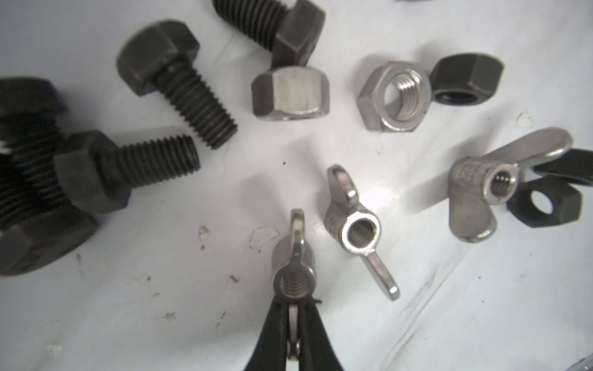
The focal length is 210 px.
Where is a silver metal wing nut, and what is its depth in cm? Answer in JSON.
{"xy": [482, 178], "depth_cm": 8.7}
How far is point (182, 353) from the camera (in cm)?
9.5
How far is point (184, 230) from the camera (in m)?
0.085
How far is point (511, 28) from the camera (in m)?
0.093
